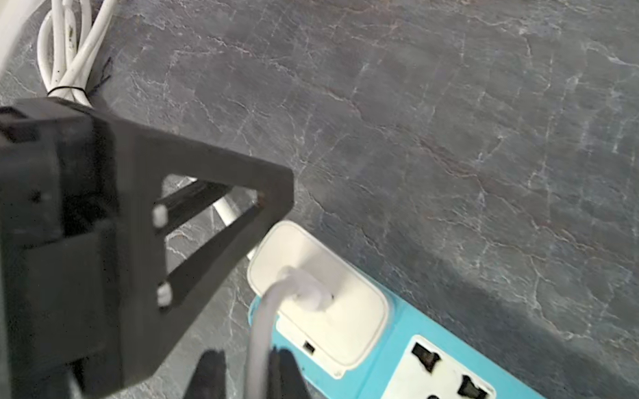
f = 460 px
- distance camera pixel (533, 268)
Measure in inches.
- Measured from the camera, pixel (533, 268) is 9.2 in away.
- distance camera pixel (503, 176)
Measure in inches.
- Measured from the camera, pixel (503, 176) is 9.5 in away.
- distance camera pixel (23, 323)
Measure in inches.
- Measured from the camera, pixel (23, 323) is 3.5 in away.
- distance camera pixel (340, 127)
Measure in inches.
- Measured from the camera, pixel (340, 127) is 10.2 in away.
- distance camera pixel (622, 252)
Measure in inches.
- Measured from the camera, pixel (622, 252) is 9.0 in away.
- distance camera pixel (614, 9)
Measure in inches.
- Measured from the camera, pixel (614, 9) is 10.0 in away.
